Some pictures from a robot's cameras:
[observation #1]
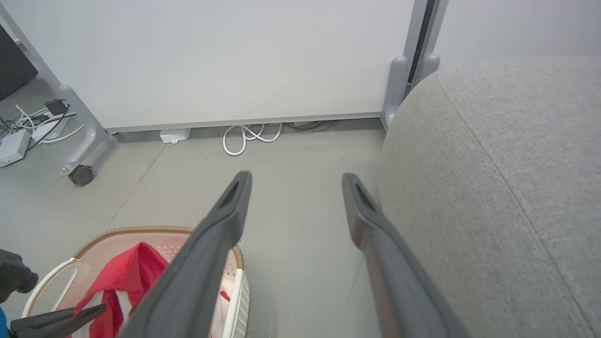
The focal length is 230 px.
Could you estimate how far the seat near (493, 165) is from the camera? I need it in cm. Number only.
18.7
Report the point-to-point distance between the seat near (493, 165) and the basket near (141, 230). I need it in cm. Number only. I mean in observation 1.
48.1
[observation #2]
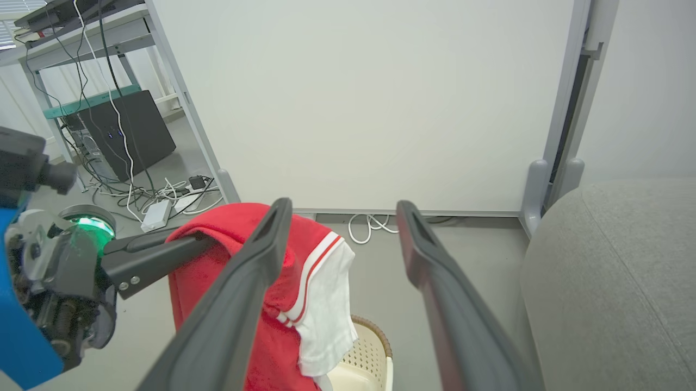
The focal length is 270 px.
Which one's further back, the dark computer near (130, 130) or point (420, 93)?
dark computer near (130, 130)
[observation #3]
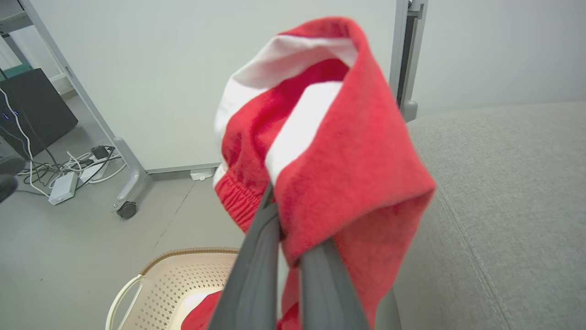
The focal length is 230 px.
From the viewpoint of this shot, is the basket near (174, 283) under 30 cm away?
no
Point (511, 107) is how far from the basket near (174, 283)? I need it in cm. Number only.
79.4
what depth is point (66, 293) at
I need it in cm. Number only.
61.5
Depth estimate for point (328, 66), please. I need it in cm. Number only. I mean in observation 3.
9.6
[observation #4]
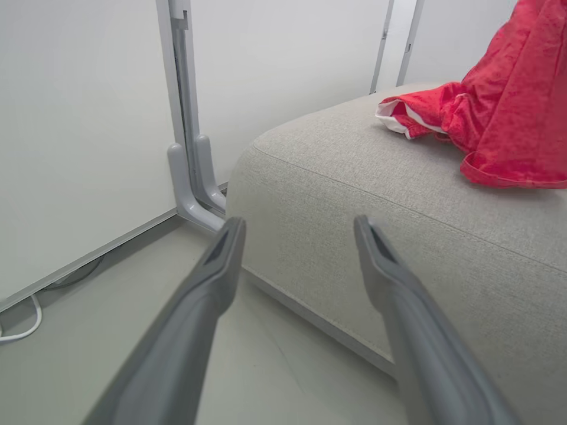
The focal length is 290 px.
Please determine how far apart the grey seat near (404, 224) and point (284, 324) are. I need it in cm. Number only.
36.0
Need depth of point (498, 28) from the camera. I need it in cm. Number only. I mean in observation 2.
53.0
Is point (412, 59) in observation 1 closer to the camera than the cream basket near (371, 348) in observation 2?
no
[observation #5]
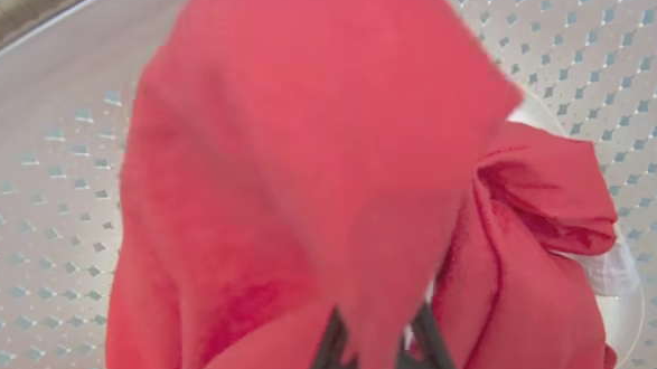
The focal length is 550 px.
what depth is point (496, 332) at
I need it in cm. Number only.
17.8
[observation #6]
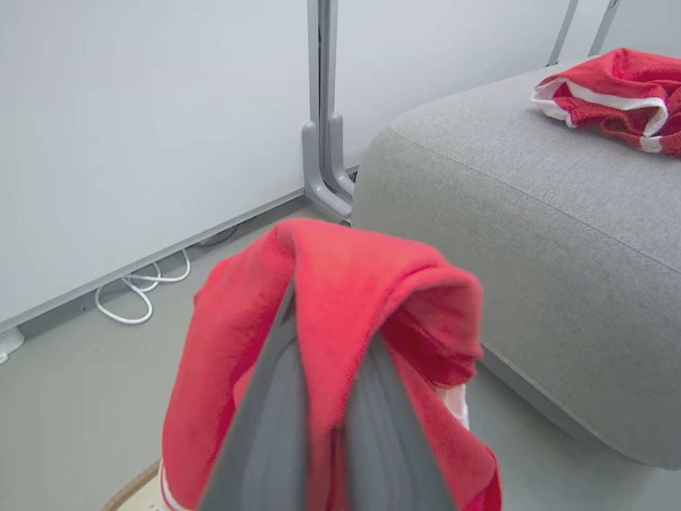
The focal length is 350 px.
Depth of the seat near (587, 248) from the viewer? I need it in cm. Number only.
35.0
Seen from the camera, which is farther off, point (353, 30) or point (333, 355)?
point (353, 30)
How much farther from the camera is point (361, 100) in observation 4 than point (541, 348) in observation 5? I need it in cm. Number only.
45.3
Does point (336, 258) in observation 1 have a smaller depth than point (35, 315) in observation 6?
yes
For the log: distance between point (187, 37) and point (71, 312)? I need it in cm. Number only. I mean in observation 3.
81.5
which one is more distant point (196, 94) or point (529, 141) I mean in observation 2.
point (196, 94)
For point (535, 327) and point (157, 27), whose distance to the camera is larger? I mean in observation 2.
point (157, 27)
